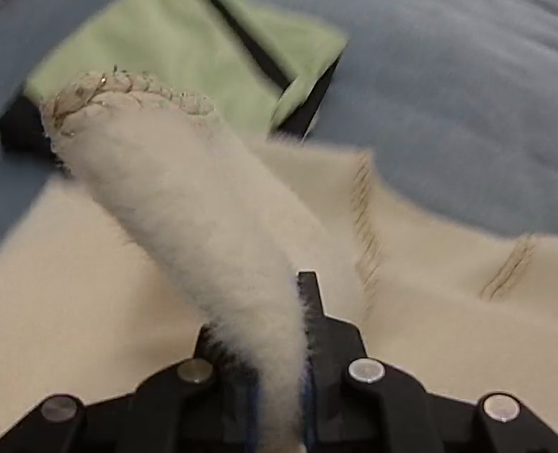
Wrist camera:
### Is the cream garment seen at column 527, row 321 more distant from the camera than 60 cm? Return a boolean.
false

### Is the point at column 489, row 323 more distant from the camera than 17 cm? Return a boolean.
true

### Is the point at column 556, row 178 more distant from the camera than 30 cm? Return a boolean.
true

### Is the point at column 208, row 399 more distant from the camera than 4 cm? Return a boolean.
true

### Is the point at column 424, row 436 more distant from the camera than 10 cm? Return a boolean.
false

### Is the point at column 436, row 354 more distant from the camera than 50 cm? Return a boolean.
false

